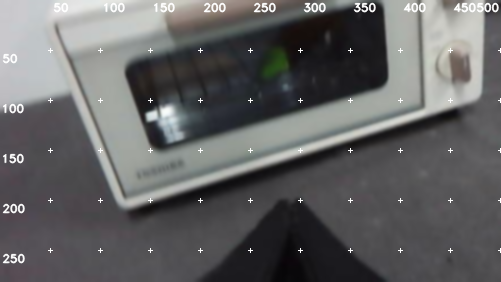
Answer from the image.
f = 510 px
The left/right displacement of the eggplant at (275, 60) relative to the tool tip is 13 mm left.
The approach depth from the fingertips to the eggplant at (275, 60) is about 339 mm.
